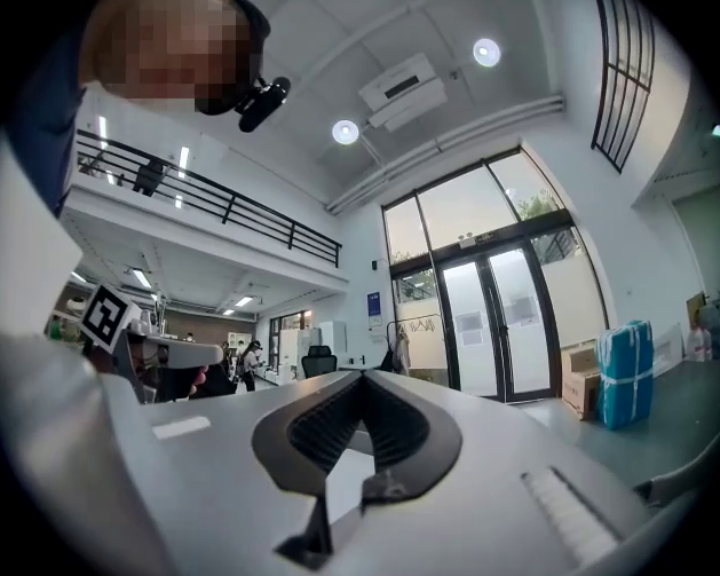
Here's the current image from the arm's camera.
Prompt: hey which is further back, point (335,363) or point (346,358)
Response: Farther: point (346,358)

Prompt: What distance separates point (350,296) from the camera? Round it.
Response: I'd say 3.7m.

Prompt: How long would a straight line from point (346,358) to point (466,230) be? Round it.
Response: roughly 3.3m

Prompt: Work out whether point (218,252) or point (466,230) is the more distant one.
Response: That would be point (466,230).

